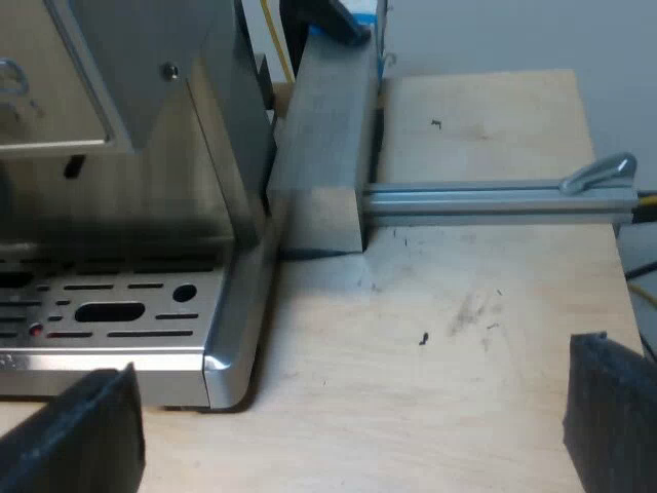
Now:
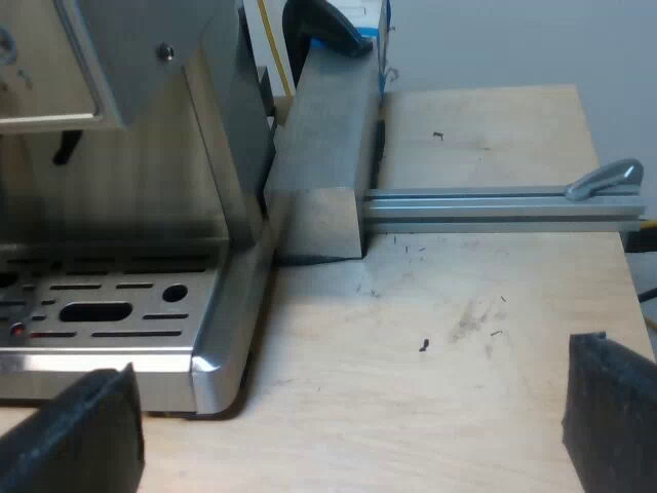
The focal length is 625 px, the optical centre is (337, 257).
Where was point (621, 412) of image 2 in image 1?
on the gripper
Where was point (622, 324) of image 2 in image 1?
[615, 317]
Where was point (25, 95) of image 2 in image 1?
[36, 122]
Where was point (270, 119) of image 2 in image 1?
[270, 113]
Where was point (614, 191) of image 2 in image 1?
[607, 184]
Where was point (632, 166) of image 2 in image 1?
[626, 160]
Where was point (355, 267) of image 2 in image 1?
[356, 261]
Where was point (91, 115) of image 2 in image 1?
[102, 141]
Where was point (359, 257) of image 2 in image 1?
[360, 251]
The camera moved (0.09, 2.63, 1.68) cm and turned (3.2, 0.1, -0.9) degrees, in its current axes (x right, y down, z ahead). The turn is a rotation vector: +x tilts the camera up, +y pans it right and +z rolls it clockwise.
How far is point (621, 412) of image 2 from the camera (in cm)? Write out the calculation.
In image 1: it moves with the camera, so can't triangulate
Depth ≈ 9.0 cm
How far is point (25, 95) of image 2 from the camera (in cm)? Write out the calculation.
In image 1: (36, 122)
Lens distortion: small
With the camera's turn undone = (36, 122) rotated by (-3.2, -0.1, 0.9) degrees = (40, 153)
Parallax in y = 153 − 95 = 58 px
Pixels from centre = 153 − 257 = -104 px
Depth = (focal length × move down − pixels from centre × move ahead) / parallax = (625 × 2.63 − (-104) × 1.68) / 58 = (1643.75 − (-174.72)) / 58 = 1818.47 / 58 = 31.4 cm
